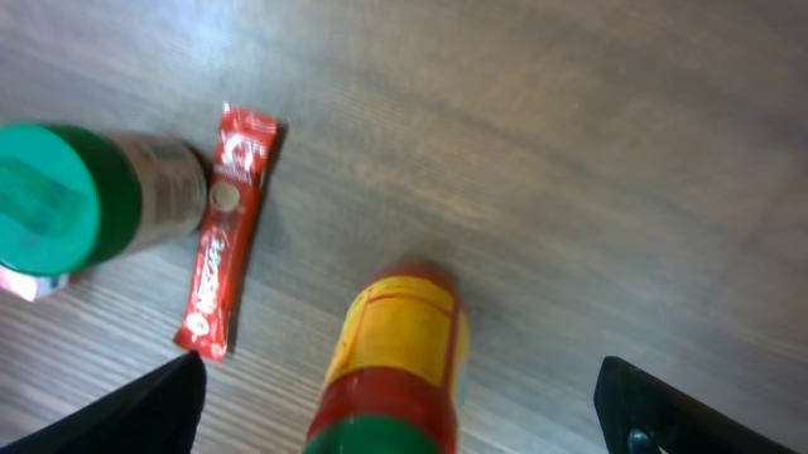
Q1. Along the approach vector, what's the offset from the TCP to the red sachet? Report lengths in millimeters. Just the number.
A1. 140

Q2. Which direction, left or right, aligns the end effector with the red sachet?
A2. left

